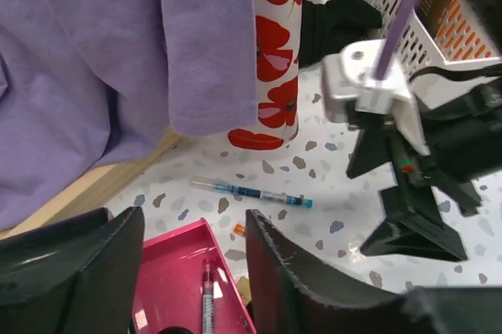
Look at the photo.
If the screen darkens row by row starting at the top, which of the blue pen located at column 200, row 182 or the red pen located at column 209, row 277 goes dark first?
the blue pen
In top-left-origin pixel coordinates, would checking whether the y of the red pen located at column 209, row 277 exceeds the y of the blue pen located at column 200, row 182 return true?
yes
